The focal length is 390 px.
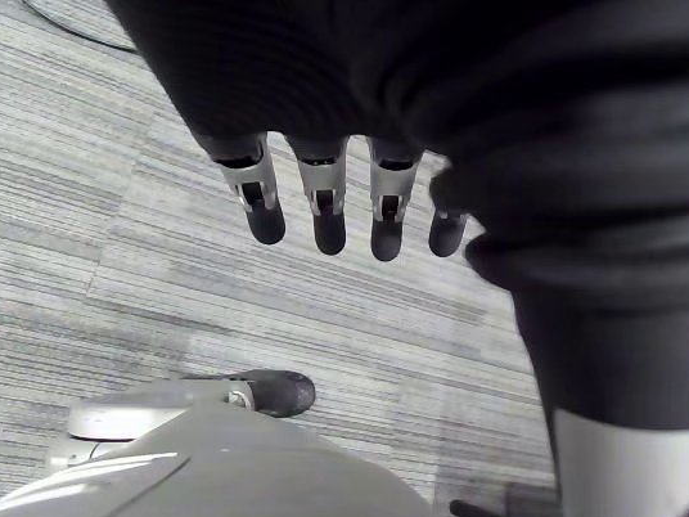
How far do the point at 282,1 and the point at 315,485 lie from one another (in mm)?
141

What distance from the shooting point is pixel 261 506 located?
12.0 centimetres

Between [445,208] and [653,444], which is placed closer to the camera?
[653,444]

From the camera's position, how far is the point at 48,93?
2.110 feet

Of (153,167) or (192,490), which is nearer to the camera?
(192,490)

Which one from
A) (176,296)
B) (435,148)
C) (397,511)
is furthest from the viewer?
(176,296)

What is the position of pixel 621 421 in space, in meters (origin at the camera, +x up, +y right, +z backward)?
(-0.027, 0.046, -0.059)

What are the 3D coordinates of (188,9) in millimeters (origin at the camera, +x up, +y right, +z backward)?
(47, -29, -81)

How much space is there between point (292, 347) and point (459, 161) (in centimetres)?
60.5

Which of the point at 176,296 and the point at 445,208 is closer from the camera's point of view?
the point at 445,208

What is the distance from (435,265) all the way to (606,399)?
797mm

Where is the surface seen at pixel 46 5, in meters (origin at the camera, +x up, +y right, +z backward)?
(0.402, -0.474, -0.687)

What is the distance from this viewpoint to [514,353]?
86.5 centimetres

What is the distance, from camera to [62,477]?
16.8cm

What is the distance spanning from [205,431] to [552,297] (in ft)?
0.723

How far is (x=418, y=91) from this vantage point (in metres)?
0.069

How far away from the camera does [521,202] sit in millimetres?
63

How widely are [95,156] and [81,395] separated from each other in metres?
0.354

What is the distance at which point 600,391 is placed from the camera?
6.0 centimetres

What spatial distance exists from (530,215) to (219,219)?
65.3cm

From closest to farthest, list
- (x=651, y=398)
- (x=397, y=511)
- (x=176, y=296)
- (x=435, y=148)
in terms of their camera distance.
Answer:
(x=651, y=398) → (x=435, y=148) → (x=397, y=511) → (x=176, y=296)

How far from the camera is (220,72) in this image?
0.094 metres

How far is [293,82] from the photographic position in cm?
9.3
